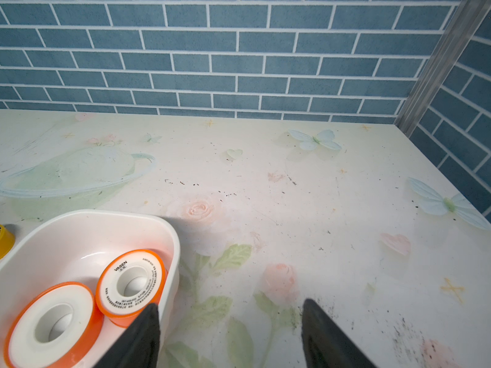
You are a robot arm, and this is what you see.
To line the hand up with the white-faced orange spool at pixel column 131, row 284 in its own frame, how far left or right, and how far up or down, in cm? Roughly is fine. left 11, down 11
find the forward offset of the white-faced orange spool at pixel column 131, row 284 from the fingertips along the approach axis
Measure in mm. 105
